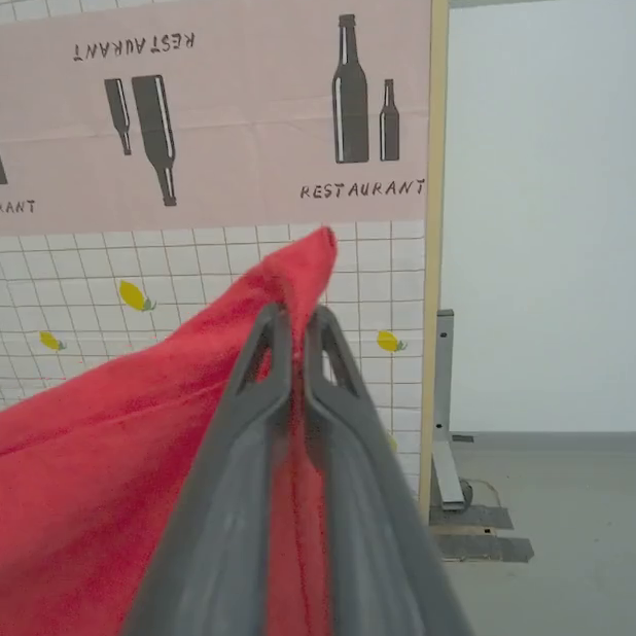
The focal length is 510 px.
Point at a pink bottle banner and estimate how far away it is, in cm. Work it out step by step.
Pixel: (222, 111)
Opposite edges: (50, 20), (59, 231)
Apparent size = sqrt((59 - 50)^2 + (231 - 20)^2) = 211 px
Physical size: about 30.0 cm
Distance from the camera = focal length * physical size / apparent size = 510 * 30.0 / 211 = 72.5 cm
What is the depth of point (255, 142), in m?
0.700
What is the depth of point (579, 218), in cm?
84.5
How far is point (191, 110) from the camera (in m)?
0.694
